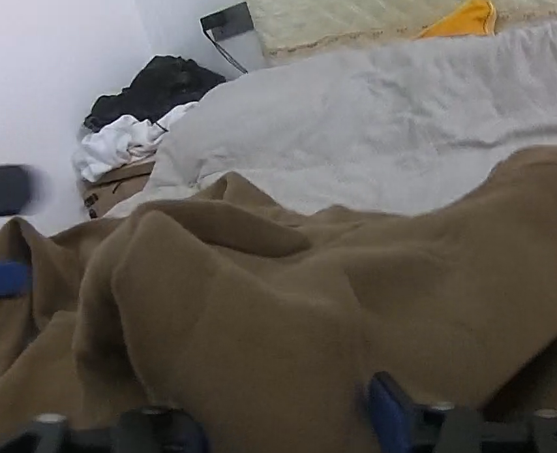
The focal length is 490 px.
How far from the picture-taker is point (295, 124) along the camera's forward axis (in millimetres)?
829

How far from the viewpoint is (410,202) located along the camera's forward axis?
0.582 meters

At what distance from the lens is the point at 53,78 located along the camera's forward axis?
1.344 meters

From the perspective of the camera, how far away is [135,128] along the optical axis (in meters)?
1.266

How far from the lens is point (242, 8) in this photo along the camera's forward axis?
1322mm

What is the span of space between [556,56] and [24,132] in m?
1.336

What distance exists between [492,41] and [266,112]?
1.401 feet

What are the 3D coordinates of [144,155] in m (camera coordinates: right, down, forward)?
(-0.357, -0.195, 1.246)

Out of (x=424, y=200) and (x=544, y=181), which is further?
(x=424, y=200)

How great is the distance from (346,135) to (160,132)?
0.669 meters

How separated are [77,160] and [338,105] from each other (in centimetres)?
89.3

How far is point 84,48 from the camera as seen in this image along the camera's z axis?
4.683 ft

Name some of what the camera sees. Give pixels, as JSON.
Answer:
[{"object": "brown garment", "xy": [321, 312]}]

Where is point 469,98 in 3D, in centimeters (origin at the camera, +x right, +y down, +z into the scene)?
(28.5, -19.8, 67.0)

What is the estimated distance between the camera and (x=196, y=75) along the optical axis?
1.475m

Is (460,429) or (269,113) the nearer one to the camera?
(460,429)

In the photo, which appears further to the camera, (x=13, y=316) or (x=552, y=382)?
(x=13, y=316)

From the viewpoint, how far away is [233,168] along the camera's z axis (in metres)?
0.848
